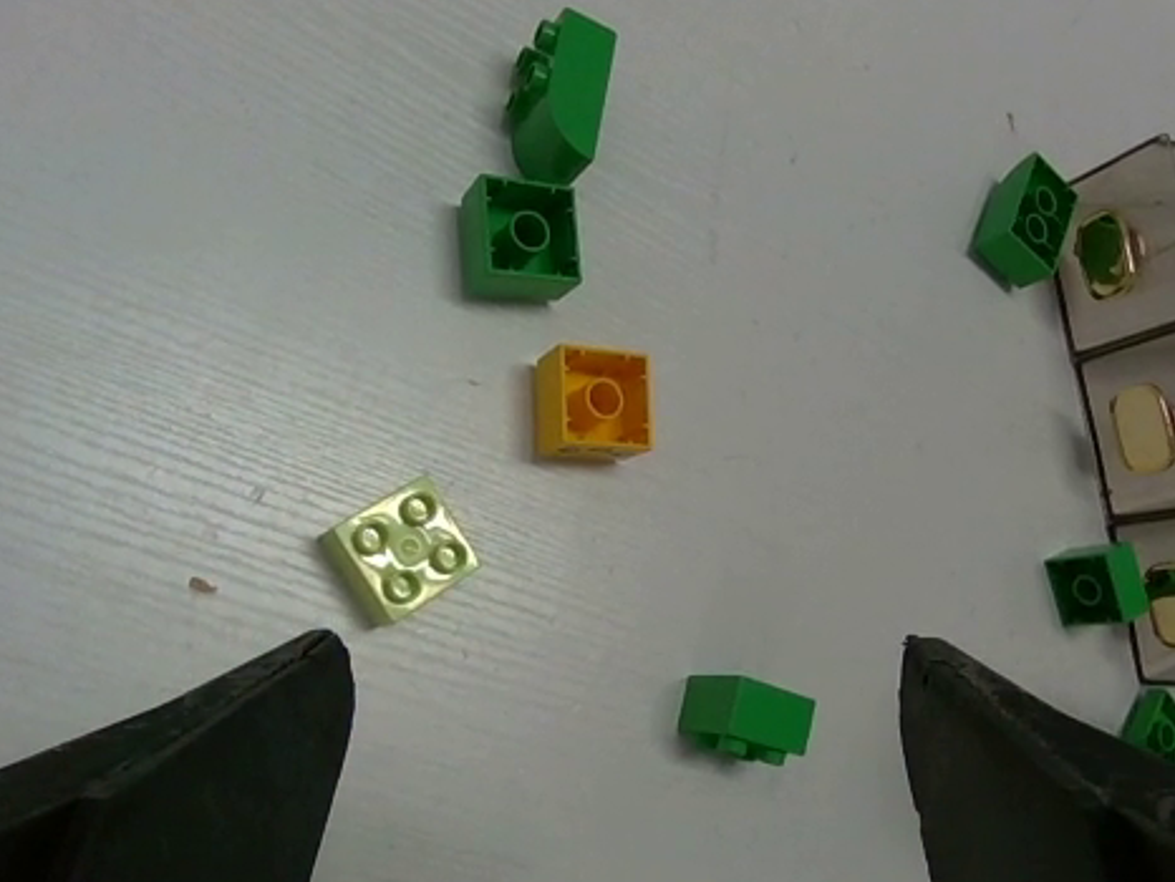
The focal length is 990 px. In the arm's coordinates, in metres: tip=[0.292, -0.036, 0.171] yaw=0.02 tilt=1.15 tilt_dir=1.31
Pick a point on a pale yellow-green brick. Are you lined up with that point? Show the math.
Pale yellow-green brick: pixel (407, 548)
Going straight down, the gripper lands at: (347, 691)
Gap right in the picture ≈ 0.009 m
Gap up in the picture ≈ 0.040 m
Picture right, in the arm's axes = (cos(yaw), sin(yaw)) = (cos(0.02), sin(0.02)) = (1.000, 0.020)
Picture up, in the arm's axes = (-sin(yaw), cos(yaw)) = (-0.020, 1.000)
Move = gap right × picture right + gap up × picture up = 0.009 × (1.000, 0.020) + 0.040 × (-0.020, 1.000) = (0.008, 0.040) m
New position = tip + move = (0.292, -0.036) + (0.008, 0.040) = (0.300, 0.004) m
Distance to move = √(0.008² + 0.040²) = 0.041 m
Lined up (within 0.02 m)? 0.041 ≥ 0.02, so no
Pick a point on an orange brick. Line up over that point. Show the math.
Orange brick: pixel (591, 401)
Going straight down, the gripper lands at: (347, 691)
Gap right in the picture ≈ 0.062 m
Gap up in the picture ≈ 0.091 m
Picture right, in the arm's axes = (cos(yaw), sin(yaw)) = (cos(0.02), sin(0.02)) = (1.000, 0.020)
Picture up, in the arm's axes = (-sin(yaw), cos(yaw)) = (-0.020, 1.000)
Move = gap right × picture right + gap up × picture up = 0.062 × (1.000, 0.020) + 0.091 × (-0.020, 1.000) = (0.060, 0.092) m
New position = tip + move = (0.292, -0.036) + (0.060, 0.092) = (0.352, 0.056) m
Distance to move = √(0.060² + 0.092²) = 0.110 m
Lined up already (within 0.02 m)? 0.110 ≥ 0.02, so no
